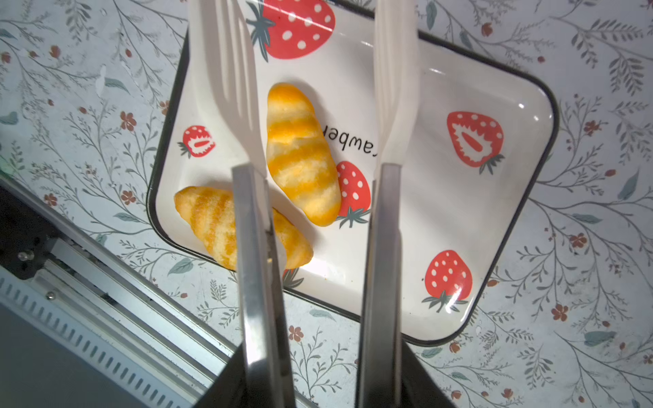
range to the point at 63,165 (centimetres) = 25.5
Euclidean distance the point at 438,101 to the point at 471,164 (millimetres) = 67
